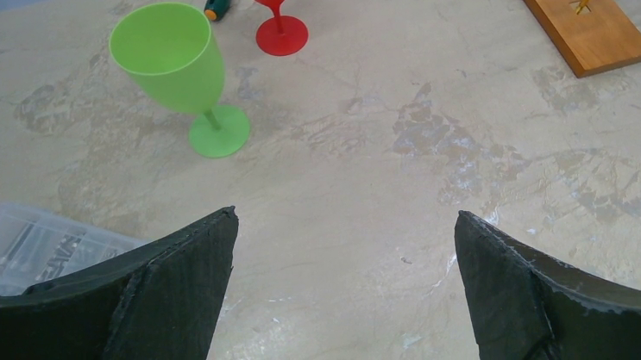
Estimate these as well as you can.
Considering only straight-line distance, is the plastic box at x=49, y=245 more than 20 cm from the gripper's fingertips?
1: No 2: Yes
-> 2: Yes
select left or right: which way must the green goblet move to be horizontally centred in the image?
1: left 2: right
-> 2: right
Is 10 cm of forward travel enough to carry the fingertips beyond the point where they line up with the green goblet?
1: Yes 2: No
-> 2: No
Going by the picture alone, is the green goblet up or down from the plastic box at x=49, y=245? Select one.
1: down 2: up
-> 2: up
